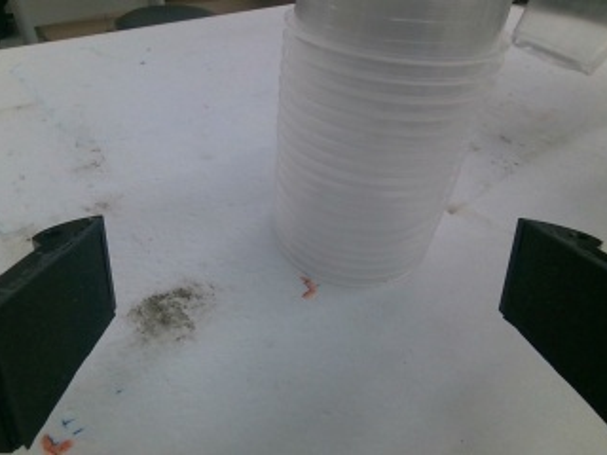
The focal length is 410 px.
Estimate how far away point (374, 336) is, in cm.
15.0
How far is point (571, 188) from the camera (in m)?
0.228
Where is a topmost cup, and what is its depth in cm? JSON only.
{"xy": [429, 29], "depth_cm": 11.0}
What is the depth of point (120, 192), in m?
0.209
